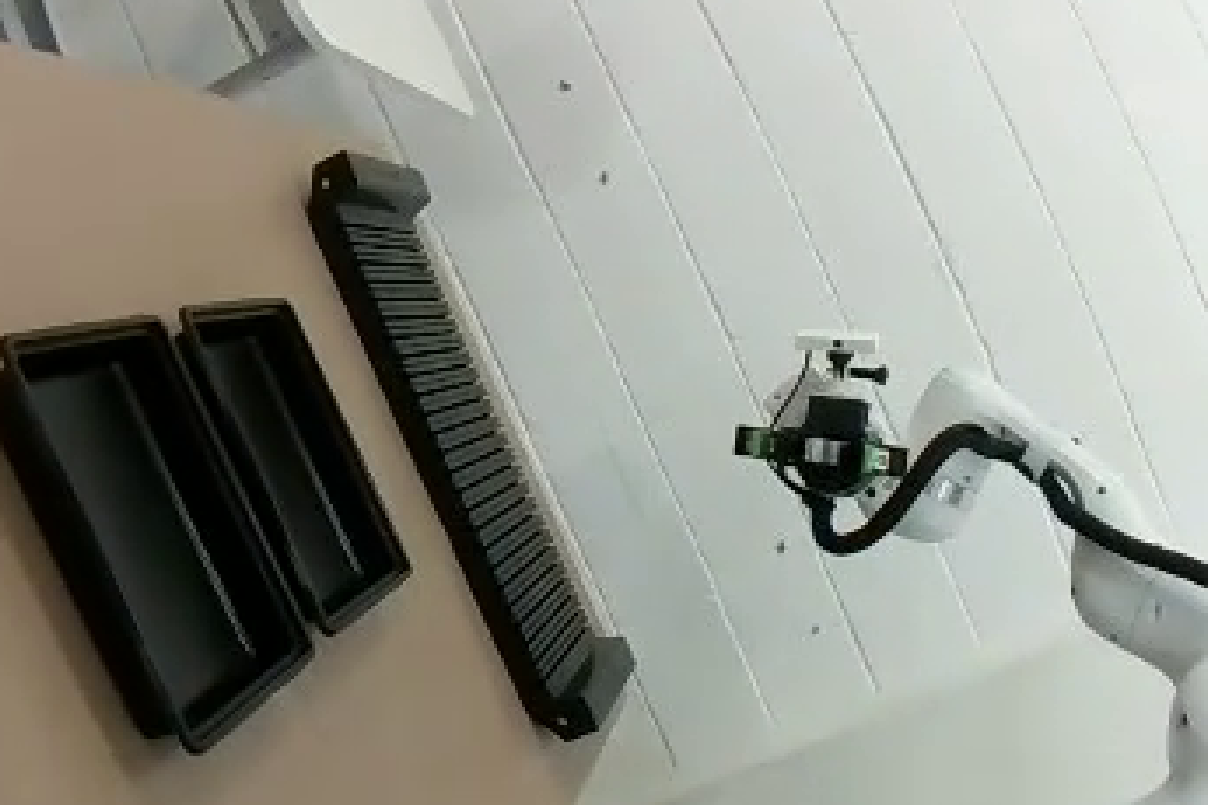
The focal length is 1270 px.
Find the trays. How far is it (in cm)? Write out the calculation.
Position in the image: (187, 512)
Edges: (59, 331), (239, 722)
Size in pixels = √((239 - 59)² + (722 - 331)²) = 430 px
Real size ≈ 18.9 cm
Depth = focal length · real size / size in pixels = 1270 · 18.9 / 430 = 55.8 cm
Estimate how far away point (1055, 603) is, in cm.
198.3
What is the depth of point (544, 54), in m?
2.041
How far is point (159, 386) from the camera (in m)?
0.595
